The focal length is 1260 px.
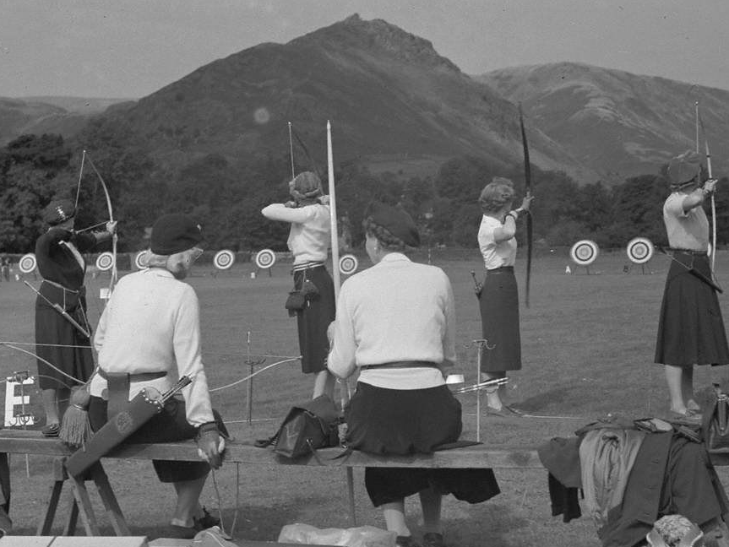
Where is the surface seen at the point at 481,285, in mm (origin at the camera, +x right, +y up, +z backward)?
(1063, -111, -11415)

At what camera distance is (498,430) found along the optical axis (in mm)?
9837

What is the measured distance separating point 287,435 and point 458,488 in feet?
2.97

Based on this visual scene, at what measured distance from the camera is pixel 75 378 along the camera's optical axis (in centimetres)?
961

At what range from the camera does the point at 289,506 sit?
7.55 meters

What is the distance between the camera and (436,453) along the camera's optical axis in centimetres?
577

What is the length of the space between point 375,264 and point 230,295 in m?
32.4

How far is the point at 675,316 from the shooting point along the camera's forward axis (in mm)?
8546

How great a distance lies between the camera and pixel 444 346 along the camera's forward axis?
6.02 m

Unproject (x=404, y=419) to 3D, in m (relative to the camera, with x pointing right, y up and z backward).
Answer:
(0.18, -0.67, -5.81)

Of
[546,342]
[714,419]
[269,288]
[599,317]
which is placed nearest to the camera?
[714,419]

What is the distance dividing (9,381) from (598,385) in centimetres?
594

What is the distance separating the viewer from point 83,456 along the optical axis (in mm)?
6168

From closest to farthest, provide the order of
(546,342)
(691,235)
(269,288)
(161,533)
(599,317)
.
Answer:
(161,533) < (691,235) < (546,342) < (599,317) < (269,288)

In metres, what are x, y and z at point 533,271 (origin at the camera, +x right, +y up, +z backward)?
(6.88, 0.09, -51.30)

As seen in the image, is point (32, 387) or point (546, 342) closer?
point (32, 387)

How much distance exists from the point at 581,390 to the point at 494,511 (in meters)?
5.48

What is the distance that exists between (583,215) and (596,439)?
55.7 m

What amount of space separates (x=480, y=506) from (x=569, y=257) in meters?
46.4

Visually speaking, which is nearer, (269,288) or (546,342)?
(546,342)

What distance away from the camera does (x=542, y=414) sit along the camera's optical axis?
1082 cm

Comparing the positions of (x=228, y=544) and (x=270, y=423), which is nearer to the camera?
(x=228, y=544)

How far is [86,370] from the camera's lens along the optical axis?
9.87 metres
